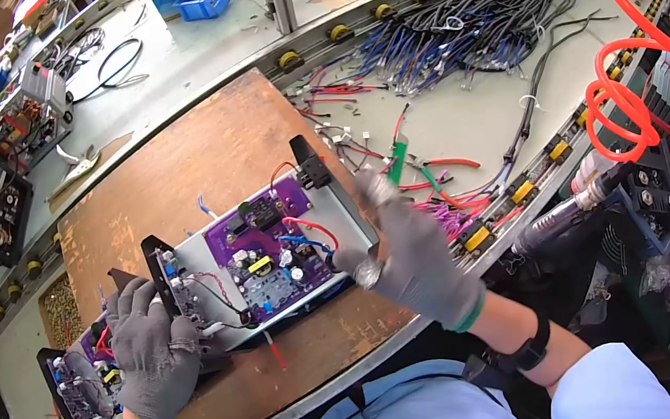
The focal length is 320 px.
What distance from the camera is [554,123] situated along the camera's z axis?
631mm

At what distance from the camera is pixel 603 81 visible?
17.3cm

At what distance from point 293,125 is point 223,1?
0.47 metres

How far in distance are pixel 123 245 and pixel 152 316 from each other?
360mm

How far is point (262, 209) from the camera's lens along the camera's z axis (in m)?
0.36

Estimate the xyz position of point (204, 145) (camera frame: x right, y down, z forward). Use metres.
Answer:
(-0.258, -0.120, 0.589)

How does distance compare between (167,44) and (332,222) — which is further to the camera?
(167,44)

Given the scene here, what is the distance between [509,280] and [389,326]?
0.23 meters

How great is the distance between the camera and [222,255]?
0.37 meters

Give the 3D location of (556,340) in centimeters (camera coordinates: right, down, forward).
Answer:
(23.2, 14.6, 26.3)

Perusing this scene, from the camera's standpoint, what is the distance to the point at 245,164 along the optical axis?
0.57 meters

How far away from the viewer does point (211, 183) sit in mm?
560

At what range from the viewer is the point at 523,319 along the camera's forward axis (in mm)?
261

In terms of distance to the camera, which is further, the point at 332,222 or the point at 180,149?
the point at 180,149

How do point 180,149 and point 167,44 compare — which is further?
point 167,44

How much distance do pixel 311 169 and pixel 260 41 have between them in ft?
1.65

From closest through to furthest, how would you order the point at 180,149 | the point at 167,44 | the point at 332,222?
1. the point at 332,222
2. the point at 180,149
3. the point at 167,44

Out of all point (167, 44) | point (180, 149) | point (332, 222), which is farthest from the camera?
point (167, 44)

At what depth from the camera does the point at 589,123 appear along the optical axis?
25.0 cm

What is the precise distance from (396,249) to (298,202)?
15.8cm

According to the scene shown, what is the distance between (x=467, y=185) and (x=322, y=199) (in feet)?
1.11

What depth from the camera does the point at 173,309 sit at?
0.962ft

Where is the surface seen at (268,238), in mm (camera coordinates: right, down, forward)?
(-76, 34, 360)
